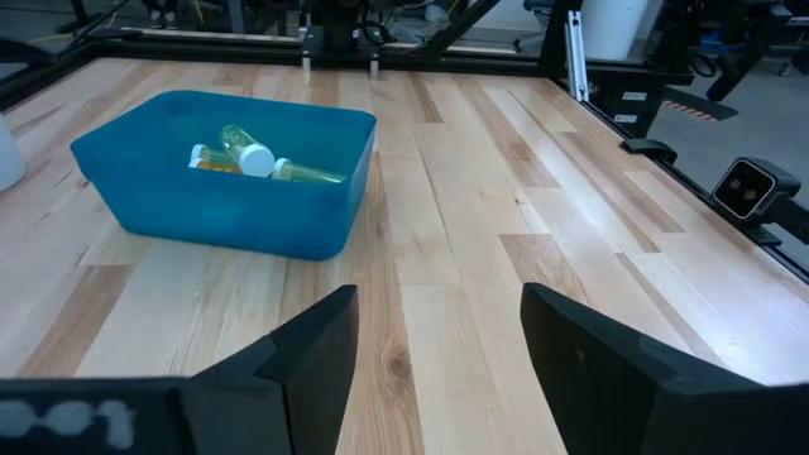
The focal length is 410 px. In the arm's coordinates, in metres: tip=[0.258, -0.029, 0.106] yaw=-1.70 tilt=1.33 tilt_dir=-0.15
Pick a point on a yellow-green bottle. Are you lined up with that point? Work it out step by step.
Yellow-green bottle: pixel (248, 152)
Spot straight below the gripper: below the picture
Offset right in the picture: about -0.126 m
Offset up in the picture: about 0.207 m
Picture right, in the arm's axes = (cos(yaw), sin(yaw)) = (cos(-1.70), sin(-1.70)) = (-0.129, -0.992)
Picture up, in the arm's axes = (-sin(yaw), cos(yaw)) = (0.992, -0.129)
Move = offset right * picture right + offset up * picture up = -0.126 * (-0.129, -0.992) + 0.207 * (0.992, -0.129) = (0.222, 0.098) m
Target = tip + move = (0.258, -0.029) + (0.222, 0.098) = (0.480, 0.069) m
Distance to move = sqrt(0.222^2 + 0.098^2) = 0.243 m
Lined up (within 0.02 m)? 0.243 >= 0.02, so no
